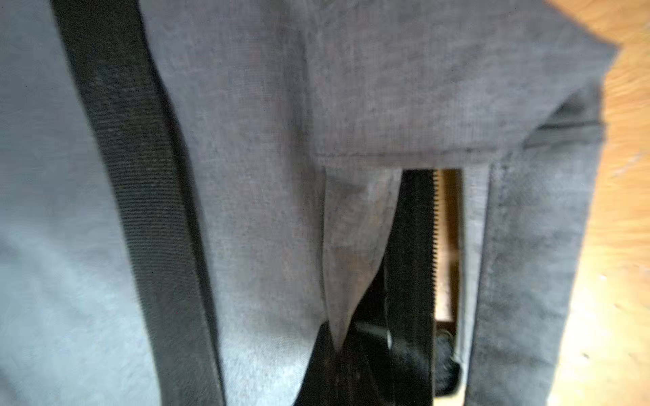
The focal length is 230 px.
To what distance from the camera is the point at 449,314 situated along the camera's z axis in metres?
0.108

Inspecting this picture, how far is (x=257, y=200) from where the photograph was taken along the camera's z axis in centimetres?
9.6

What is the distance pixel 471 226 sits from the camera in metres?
0.092

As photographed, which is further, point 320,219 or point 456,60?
point 320,219

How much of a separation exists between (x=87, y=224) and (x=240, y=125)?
0.075 meters

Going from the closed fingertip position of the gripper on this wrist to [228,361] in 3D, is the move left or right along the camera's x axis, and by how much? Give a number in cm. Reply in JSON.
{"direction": "left", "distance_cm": 4.9}

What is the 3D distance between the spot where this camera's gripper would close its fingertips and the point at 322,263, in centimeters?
2.6

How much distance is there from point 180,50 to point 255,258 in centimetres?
8.1

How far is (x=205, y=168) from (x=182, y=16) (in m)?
0.050

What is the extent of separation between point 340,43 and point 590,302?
0.450 feet

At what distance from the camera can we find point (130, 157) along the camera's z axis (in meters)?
0.088

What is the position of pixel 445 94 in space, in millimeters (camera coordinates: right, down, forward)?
(35, -31, 69)

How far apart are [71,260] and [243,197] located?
0.250ft

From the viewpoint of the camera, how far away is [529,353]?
0.316ft

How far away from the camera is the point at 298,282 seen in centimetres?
10.6

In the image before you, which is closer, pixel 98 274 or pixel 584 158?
pixel 584 158

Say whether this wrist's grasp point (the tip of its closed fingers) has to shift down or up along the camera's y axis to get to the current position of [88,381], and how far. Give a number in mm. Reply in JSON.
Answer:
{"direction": "down", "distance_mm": 24}

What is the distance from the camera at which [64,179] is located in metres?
0.091

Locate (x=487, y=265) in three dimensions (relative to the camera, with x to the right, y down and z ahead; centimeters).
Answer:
(6.5, 2.4, 9.4)

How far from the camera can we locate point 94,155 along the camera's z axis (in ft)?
0.292

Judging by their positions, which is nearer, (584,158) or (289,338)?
(584,158)

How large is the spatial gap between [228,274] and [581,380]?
0.170 meters

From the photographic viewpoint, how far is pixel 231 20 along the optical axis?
80 mm

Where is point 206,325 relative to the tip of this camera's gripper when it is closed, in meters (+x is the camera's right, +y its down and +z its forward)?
(-0.056, 0.002, 0.008)

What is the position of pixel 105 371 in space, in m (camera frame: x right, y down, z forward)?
(-0.100, 0.070, 0.101)
